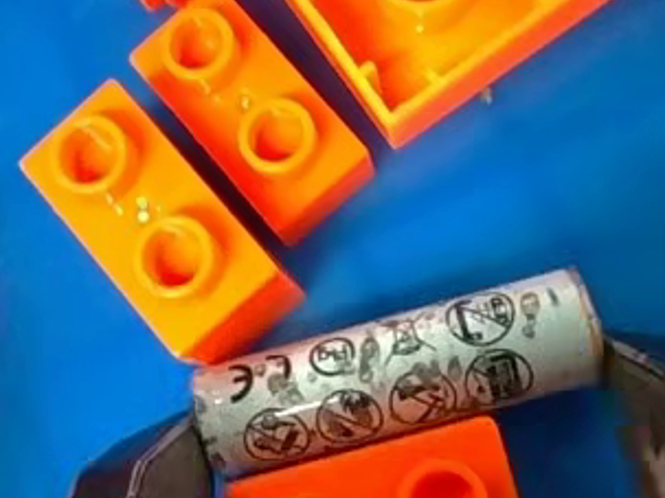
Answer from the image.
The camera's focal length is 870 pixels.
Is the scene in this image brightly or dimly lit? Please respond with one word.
Brightly

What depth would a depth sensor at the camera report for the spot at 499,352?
3.9 in

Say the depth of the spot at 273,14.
4.9 in

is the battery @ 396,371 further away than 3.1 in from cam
Yes

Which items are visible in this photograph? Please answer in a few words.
Orange toy bricks, a battery and dark gripper fingers.

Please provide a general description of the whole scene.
Several orange toy bricks with hollow round studs rest on a blue surface. A pale cylindrical battery printed with dark symbols lies between two dark gripper fingers near the bottom of the view. One of the bricks at the top shows its open, hollow side.

